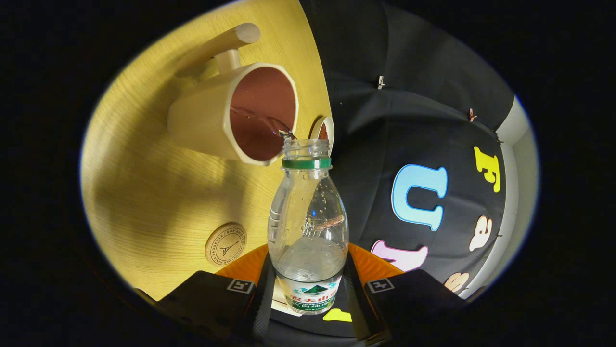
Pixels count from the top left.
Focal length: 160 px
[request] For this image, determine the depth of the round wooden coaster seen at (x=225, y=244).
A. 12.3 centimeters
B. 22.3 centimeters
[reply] B
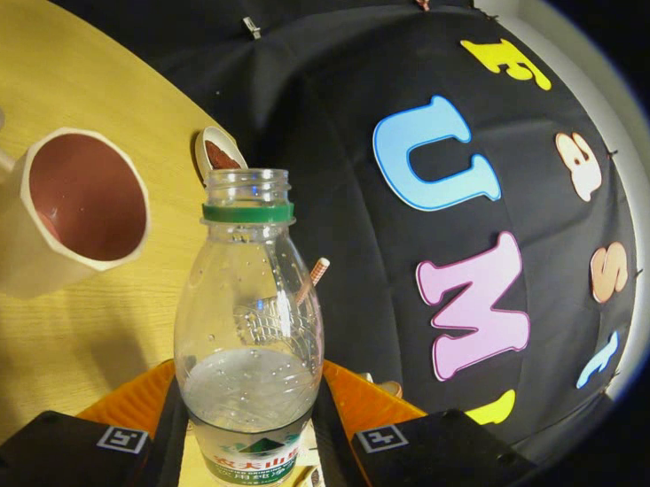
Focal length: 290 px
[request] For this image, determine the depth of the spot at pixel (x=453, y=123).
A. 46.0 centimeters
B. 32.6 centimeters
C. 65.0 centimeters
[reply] C
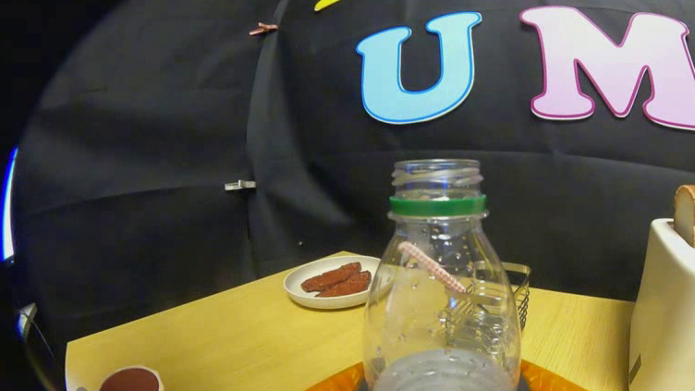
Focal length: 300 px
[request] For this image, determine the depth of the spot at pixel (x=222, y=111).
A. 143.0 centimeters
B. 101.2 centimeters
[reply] B
